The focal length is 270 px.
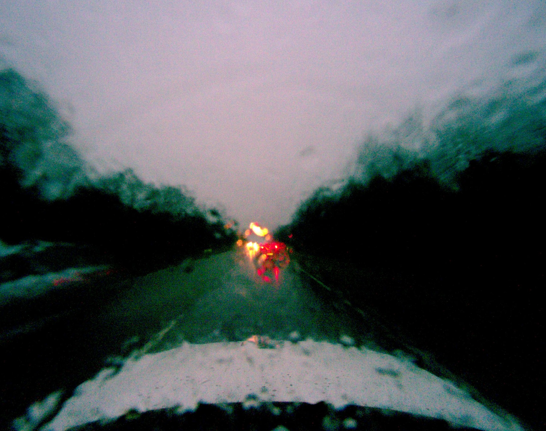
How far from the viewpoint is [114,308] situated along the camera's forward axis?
4.91 meters

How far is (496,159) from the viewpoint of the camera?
44.8 feet

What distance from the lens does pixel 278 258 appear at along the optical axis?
21660mm

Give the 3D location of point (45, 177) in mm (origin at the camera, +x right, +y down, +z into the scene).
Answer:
(-11818, -1953, 13488)

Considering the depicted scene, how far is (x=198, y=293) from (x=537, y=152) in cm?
1312

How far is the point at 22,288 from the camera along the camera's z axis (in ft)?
9.82

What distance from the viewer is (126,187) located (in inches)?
1032

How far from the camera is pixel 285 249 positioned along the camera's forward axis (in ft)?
103

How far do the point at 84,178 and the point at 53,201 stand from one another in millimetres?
3818

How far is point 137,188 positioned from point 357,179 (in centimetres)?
1931

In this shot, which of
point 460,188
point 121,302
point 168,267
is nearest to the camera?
point 121,302

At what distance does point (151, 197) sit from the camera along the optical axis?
2582 cm

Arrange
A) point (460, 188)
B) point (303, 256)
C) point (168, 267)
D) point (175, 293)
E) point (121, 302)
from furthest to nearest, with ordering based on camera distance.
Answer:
1. point (303, 256)
2. point (168, 267)
3. point (460, 188)
4. point (175, 293)
5. point (121, 302)

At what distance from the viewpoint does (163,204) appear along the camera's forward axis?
26.1 metres

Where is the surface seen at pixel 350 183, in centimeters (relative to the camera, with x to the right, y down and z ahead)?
(570, -231, 2051)

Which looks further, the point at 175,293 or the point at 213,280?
the point at 213,280

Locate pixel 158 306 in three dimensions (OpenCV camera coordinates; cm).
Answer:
(-276, 216, 613)

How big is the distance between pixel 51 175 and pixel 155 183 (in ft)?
38.4

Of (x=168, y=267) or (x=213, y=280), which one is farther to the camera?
(x=168, y=267)

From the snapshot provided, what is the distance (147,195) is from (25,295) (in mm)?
24700

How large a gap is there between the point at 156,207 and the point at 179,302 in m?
21.2

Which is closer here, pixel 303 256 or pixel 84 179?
pixel 84 179

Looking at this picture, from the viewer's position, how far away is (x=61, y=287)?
3484 mm
